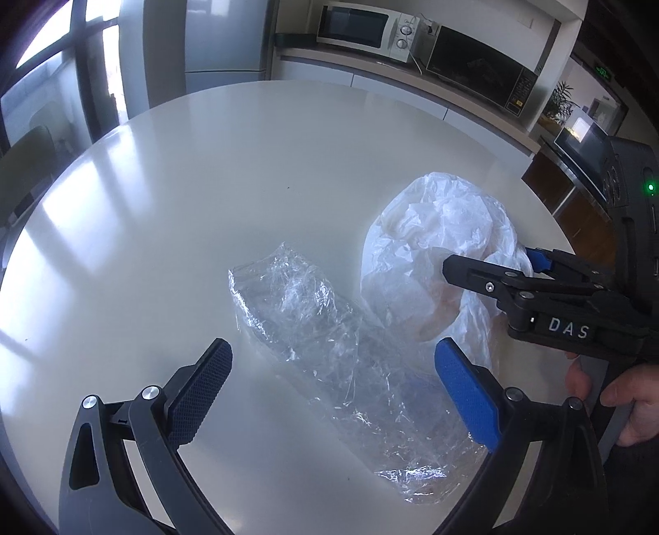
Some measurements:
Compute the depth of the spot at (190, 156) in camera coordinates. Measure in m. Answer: ~0.208 meters.
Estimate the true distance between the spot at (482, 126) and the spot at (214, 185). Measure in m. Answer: ~1.020 meters.
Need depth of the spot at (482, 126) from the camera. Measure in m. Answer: ~0.746 meters.
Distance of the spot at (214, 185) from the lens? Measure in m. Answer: ~0.187 meters.
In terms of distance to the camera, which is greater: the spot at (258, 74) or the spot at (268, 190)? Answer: The spot at (258, 74).
